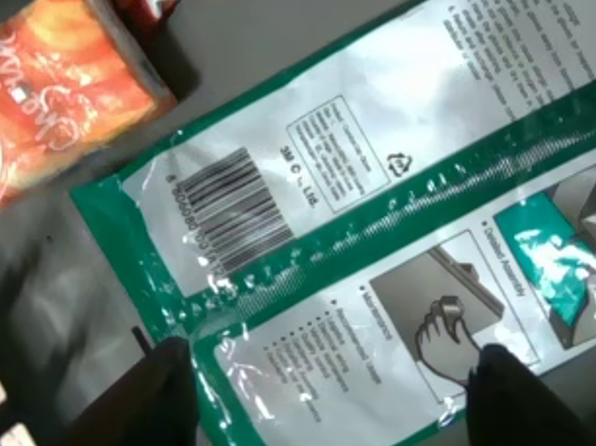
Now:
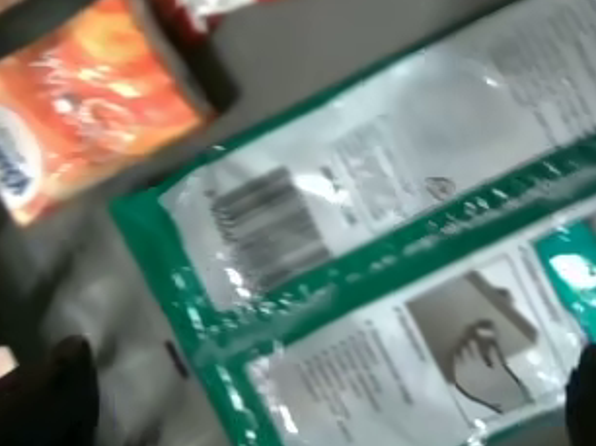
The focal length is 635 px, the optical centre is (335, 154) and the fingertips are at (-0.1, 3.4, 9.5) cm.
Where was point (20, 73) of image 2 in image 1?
out of view
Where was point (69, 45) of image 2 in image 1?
[22, 34]
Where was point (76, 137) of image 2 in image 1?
[34, 125]
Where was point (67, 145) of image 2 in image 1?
[24, 134]
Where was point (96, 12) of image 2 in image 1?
[48, 0]
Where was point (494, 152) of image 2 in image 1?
[453, 126]
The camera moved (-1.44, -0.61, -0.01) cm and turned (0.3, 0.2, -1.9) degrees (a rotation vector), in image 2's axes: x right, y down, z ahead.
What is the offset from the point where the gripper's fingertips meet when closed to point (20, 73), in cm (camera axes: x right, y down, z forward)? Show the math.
Match in image 1: out of view, so can't triangulate
Depth ~ 20.2 cm
Right of the camera = (x - centre x) * depth / focal length = (20 - 335) * 20.2 / 635 = -10.0 cm
Down from the camera = (y - centre y) * depth / focal length = (73 - 154) * 20.2 / 635 = -2.6 cm
From the fingertips = (right, down, depth) - fingertips = (-10.0, -2.6, 20.2) - (-0.1, 3.4, 9.5) = (-9.9, -6.0, 10.7) cm
Is that point where the fingertips would close? no
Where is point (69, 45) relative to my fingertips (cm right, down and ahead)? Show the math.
Match in image 1: (22, 34)
Lens distortion: small
Without the rotation = (22, 34) rotated by (-0.3, -0.2, 1.9) degrees = (24, 27)
Disparity in x = 24 - 69 = -45 px
Pixels from centre = 24 - 335 = -311 px
Depth = (focal length * move right - pixels from centre * move ahead) / disparity = (635 * (-1.44) - (-311) * (-0.01)) / (-45) = (-914.4 - 3.11) / (-45) = -917.51 / (-45) = 20.4 cm
Right of the camera = (x - centre x) * depth / focal length = (69 - 335) * 20.4 / 635 = -8.5 cm
Down from the camera = (y - centre y) * depth / focal length = (45 - 154) * 20.4 / 635 = -3.5 cm
From the fingertips = (right, down, depth) - fingertips = (-8.5, -3.5, 20.4) - (-0.1, 3.4, 9.5) = (-8.4, -6.9, 10.9) cm
Is that point where the fingertips would close? no
